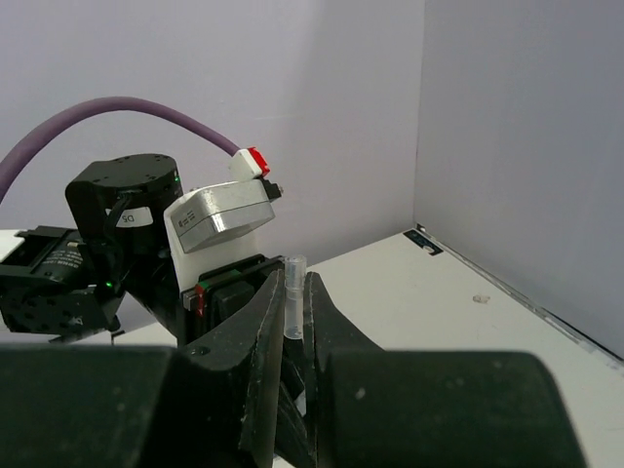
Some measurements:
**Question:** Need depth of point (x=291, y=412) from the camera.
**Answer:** From the lens, point (x=291, y=412) is about 22.0 centimeters away.

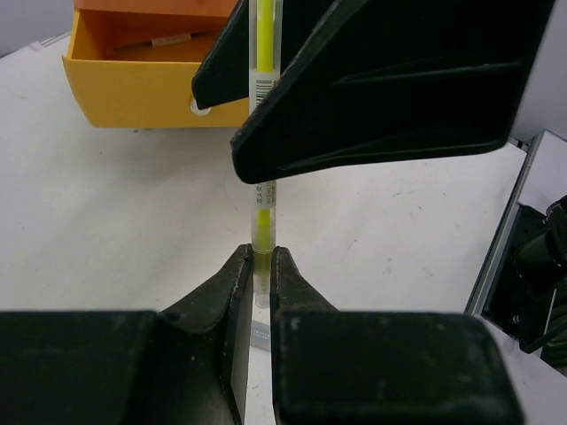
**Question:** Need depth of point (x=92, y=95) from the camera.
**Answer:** From the lens, point (x=92, y=95) is about 31.4 centimeters away.

